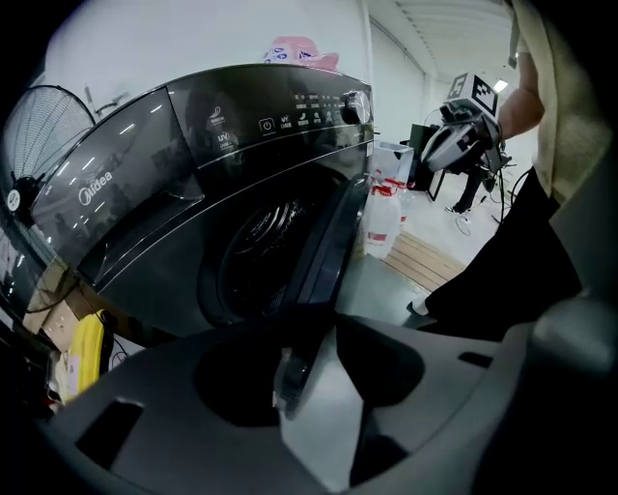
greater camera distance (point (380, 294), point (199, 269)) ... point (380, 294)
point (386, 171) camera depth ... 111.2 cm
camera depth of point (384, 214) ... 77.0 cm
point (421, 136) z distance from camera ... 176.5 cm
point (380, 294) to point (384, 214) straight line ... 47.1 cm
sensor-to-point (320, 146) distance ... 20.0 cm
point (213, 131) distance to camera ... 10.5 cm
